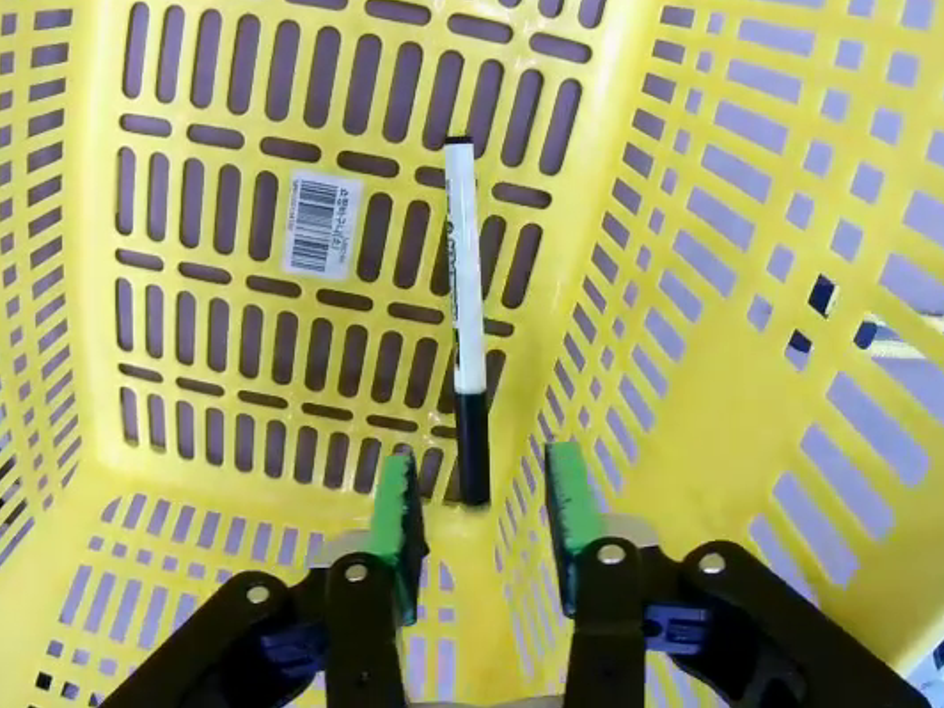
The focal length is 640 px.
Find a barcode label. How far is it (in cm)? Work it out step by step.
Location: (316, 219)
Opposite edges: (288, 221), (353, 229)
Span in the image = √((353 − 288)² + (229 − 221)²) = 65 px
True span ≈ 2.4 cm
Distance = focal length × true span ÷ span in the image = 640 × 2.4 ÷ 65 = 23.6 cm
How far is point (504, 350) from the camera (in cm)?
25.3
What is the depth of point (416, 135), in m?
0.216
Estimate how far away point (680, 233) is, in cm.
17.8
